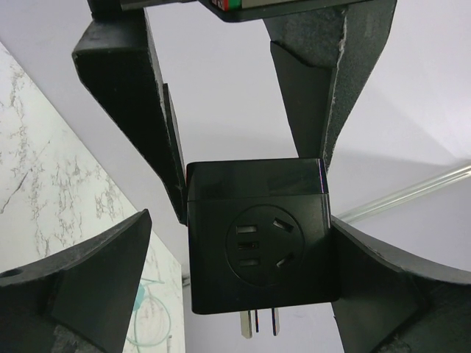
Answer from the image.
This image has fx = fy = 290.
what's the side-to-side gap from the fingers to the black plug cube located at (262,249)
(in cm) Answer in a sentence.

With respect to the gripper tips, the lateral displacement of the black plug cube located at (262,249) is 1.3 cm to the right.

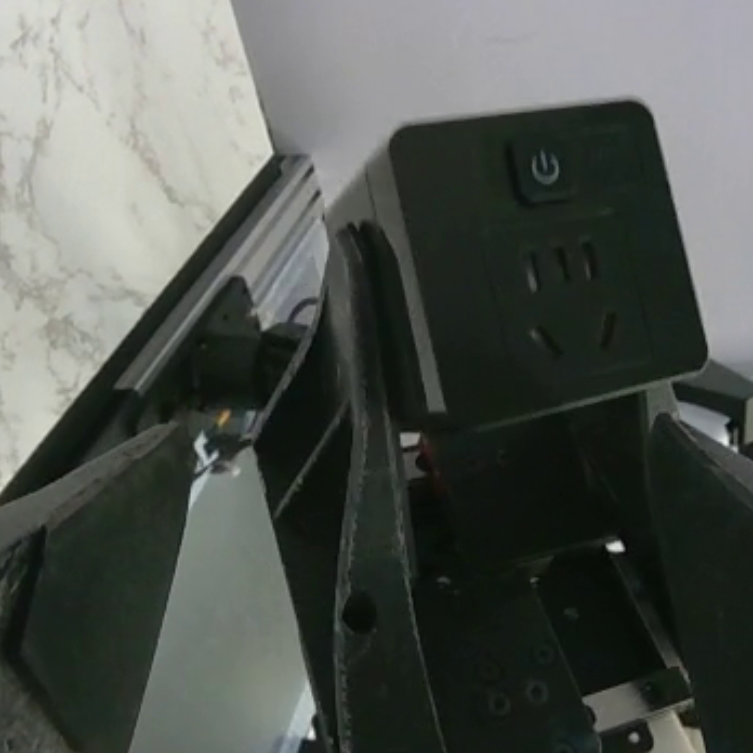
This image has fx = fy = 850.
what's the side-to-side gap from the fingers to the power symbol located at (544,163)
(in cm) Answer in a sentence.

With respect to the gripper tips, the lateral displacement of the power symbol located at (544,163) is 2.5 cm to the right.

